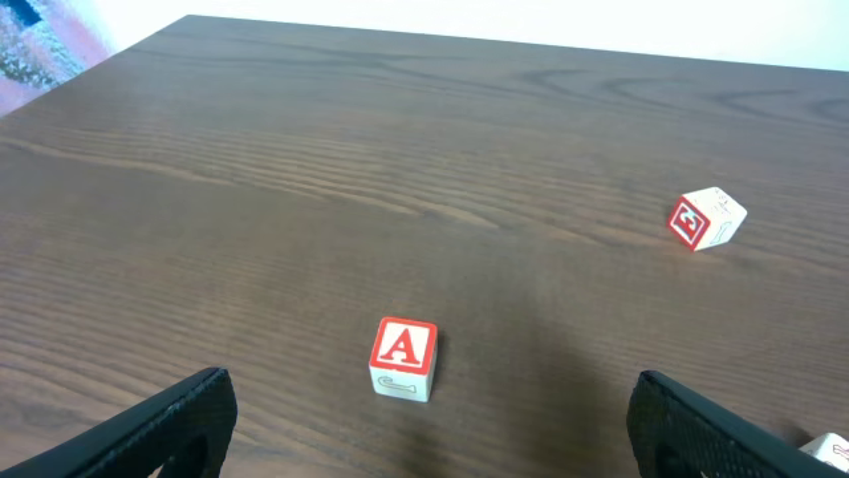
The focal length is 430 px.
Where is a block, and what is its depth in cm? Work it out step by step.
Position in the image: (402, 364)
Edge pixels: (396, 397), (410, 320)
Size in the image = sqrt((410 - 396)**2 + (397 - 320)**2) = 78 px
Physical size ~ 4.1 cm
Distance = focal length * physical size / size in the image = 430 * 4.1 / 78 = 22.6 cm
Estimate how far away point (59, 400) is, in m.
0.232
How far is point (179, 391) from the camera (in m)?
0.079
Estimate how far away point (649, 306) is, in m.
0.270
